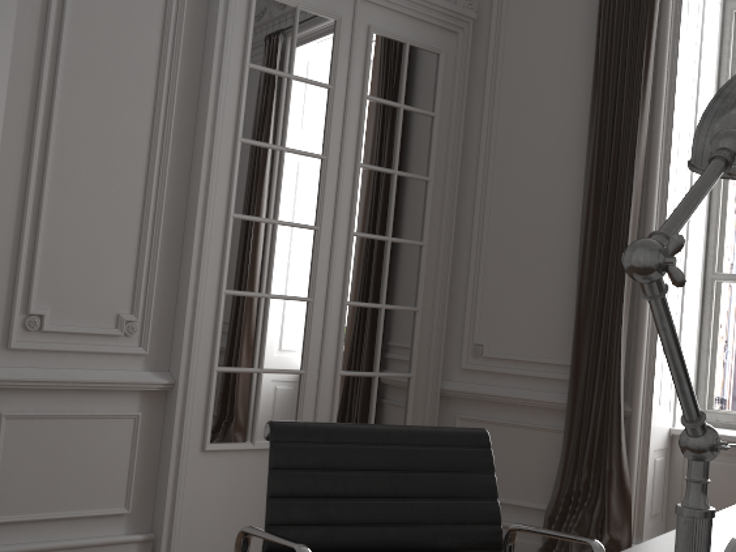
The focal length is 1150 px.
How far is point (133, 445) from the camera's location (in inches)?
192

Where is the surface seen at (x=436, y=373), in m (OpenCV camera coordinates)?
(0.36, 0.50, 5.96)

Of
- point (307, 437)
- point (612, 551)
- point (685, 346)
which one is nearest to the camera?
point (307, 437)

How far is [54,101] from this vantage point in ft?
15.0

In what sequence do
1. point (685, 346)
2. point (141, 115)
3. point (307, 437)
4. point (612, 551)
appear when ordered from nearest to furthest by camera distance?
point (307, 437), point (141, 115), point (612, 551), point (685, 346)

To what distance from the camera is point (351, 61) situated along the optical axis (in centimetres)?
550

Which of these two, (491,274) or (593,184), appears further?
(491,274)

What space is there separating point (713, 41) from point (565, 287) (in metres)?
1.57

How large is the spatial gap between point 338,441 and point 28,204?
266cm

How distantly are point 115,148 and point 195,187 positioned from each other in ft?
1.24

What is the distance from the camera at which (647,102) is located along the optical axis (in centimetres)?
545

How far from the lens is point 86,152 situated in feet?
15.4

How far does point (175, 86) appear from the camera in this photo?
4.92 m

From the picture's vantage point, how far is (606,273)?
5552 mm

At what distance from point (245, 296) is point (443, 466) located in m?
2.95

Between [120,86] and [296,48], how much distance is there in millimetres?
892

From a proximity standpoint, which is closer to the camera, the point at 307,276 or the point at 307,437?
the point at 307,437

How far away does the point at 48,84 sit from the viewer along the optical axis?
4.57 metres

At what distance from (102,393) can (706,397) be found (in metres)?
3.08

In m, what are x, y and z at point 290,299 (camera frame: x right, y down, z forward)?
(-0.35, 0.10, 5.32)

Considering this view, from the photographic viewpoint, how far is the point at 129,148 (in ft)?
15.8

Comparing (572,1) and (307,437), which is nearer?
(307,437)

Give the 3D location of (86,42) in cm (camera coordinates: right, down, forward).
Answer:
(-110, -93, 467)
